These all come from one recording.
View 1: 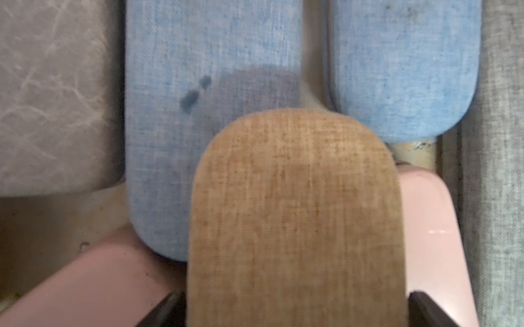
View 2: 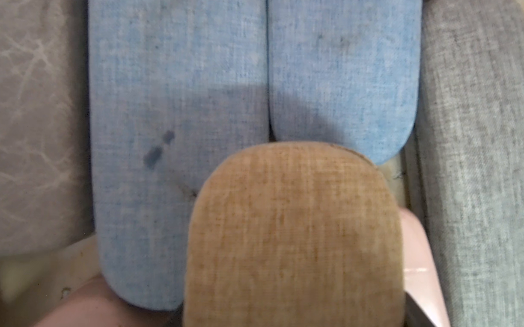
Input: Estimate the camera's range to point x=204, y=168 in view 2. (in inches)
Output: Looks like 4.0 inches.
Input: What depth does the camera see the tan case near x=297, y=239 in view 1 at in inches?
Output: It's about 2.7 inches away.
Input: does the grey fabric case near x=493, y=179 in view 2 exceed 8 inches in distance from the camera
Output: No.
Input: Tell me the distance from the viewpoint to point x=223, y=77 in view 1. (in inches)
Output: Maybe 3.7 inches.
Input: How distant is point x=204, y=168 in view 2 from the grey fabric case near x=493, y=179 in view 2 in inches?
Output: Around 4.3 inches, point to point.
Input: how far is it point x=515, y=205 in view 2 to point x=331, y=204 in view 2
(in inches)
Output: roughly 3.6 inches
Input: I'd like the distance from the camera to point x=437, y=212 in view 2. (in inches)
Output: That's 4.6 inches.
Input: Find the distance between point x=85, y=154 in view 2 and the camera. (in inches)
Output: 4.0 inches from the camera.
